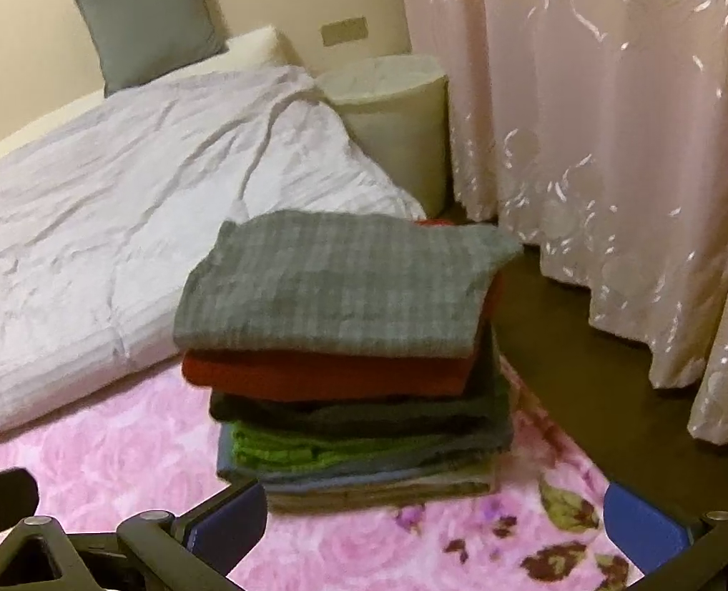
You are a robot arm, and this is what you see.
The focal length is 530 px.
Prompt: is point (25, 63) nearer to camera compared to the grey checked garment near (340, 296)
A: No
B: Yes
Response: A

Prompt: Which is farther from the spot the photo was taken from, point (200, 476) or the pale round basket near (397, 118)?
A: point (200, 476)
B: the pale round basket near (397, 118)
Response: B

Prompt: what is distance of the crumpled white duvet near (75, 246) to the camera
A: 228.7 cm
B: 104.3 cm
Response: B

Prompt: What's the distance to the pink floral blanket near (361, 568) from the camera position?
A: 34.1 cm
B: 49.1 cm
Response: B

